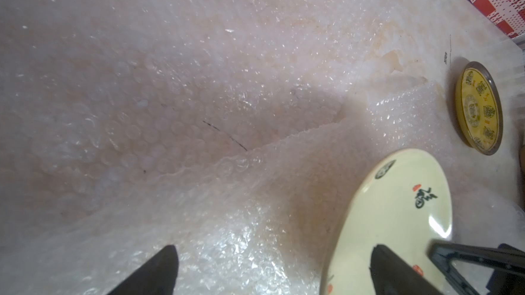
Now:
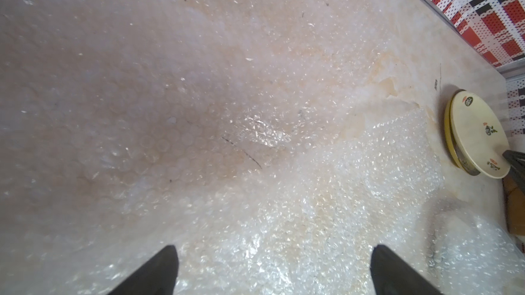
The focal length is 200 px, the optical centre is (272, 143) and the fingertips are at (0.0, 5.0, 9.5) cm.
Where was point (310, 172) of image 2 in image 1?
[305, 156]
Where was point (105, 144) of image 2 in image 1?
[63, 132]
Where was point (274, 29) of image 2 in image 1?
out of view
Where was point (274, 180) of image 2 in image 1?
[265, 167]
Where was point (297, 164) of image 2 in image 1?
[291, 148]
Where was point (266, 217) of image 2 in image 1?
[257, 208]
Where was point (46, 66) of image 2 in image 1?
out of view
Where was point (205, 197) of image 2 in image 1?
[185, 188]
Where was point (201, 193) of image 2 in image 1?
[181, 184]
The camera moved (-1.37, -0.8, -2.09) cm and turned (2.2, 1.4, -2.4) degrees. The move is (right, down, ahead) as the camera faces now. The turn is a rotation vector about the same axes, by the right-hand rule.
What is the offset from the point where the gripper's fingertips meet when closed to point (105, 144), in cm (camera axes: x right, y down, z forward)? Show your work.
Match in image 1: (63, 132)
Lens distortion: small
With the camera's turn undone = (63, 132) rotated by (-2.2, -1.4, 2.4) degrees = (54, 130)
Parallax in x = 54 - 105 = -51 px
Pixels from centre = 54 - 272 = -218 px
Depth = (focal length * move right - pixels from centre * move ahead) / parallax = (200 * (-1.37) - (-218) * (-2.09)) / (-51) = (-274 - 455.62) / (-51) = -729.62 / (-51) = 14.3 cm
Right of the camera = (x - centre x) * depth / focal length = (105 - 272) * 14.3 / 200 = -11.9 cm
Down from the camera = (y - centre y) * depth / focal length = (144 - 143) * 14.3 / 200 = 0.1 cm
Offset = (right, down, depth) - fingertips = (-11.9, 0.1, 14.3) - (0.0, 5.0, 9.5) = (-11.9, -4.9, 4.8) cm
Between the fingers? no
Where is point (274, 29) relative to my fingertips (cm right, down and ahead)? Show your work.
Match in image 1: out of view, so can't triangulate
Estimated depth ~ 21.6 cm
Right of the camera ~ 0.2 cm
Down from the camera ~ -11.6 cm
Offset = (right, down, depth) - fingertips = (0.2, -11.6, 21.6) - (0.0, 5.0, 9.5) = (0.2, -16.6, 12.1) cm
Between the fingers? no
